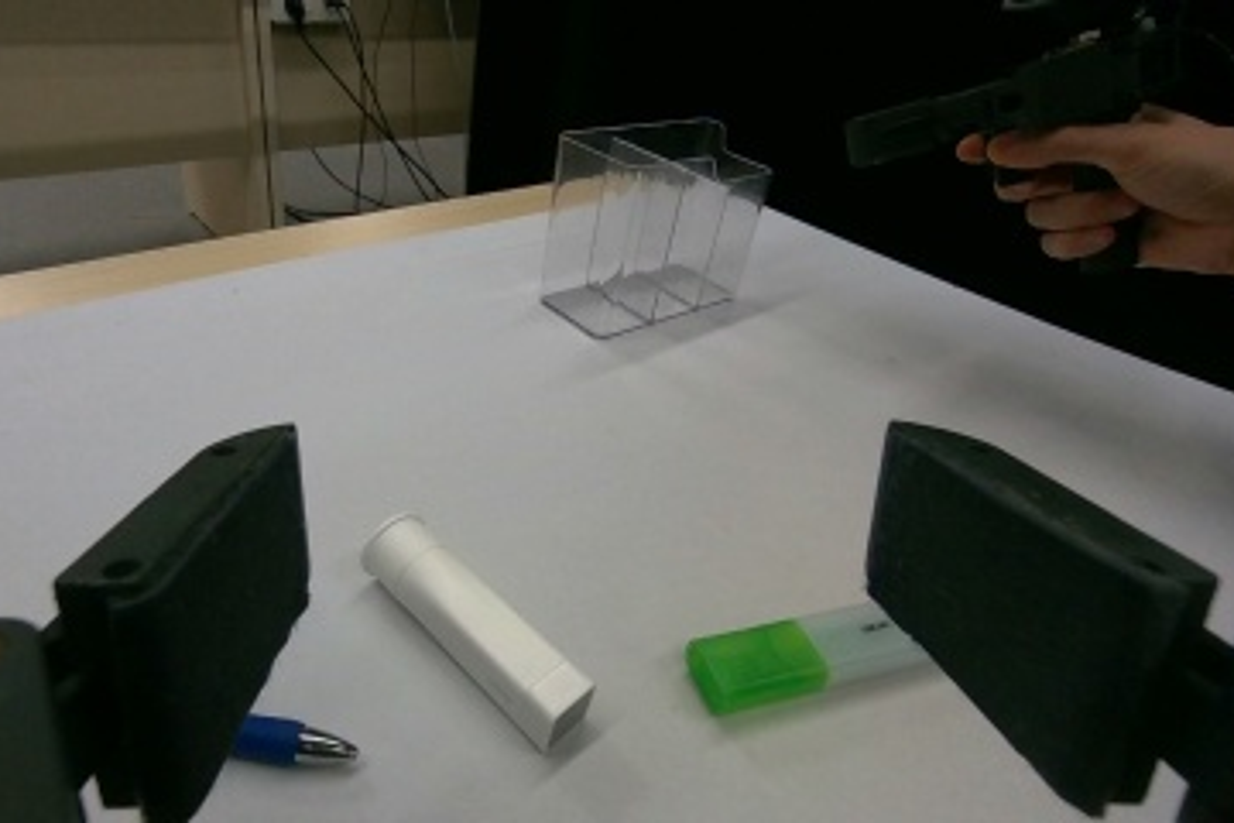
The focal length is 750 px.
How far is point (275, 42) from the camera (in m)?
1.542
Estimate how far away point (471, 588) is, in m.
0.241
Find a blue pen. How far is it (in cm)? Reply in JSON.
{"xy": [275, 742], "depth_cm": 20.4}
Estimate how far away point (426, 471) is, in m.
0.319
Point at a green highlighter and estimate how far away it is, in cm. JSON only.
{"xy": [766, 663], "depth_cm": 23.8}
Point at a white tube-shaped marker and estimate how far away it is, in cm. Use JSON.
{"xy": [502, 653], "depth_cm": 22.3}
